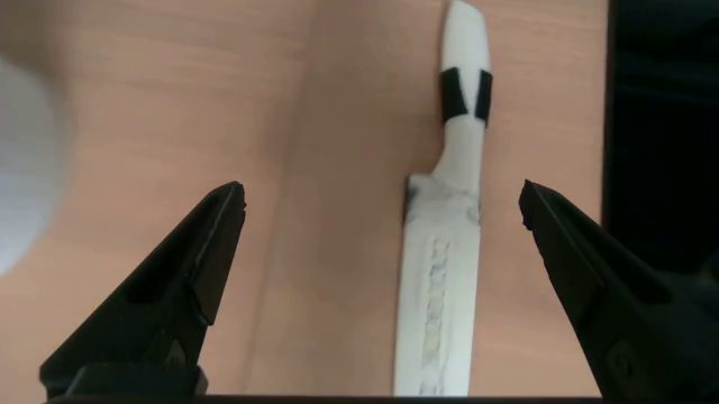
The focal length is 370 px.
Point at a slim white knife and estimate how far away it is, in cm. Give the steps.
Location: (443, 258)
Edges: (406, 196), (479, 201)
Span in pixels = √((479 − 406)² + (201 − 196)²) = 73 px
True span ≈ 4.9 cm
Depth = focal length × true span ÷ span in pixels = 370 × 4.9 ÷ 73 = 24.8 cm
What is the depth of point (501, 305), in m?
0.235
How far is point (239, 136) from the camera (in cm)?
25.4
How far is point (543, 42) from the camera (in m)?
0.277
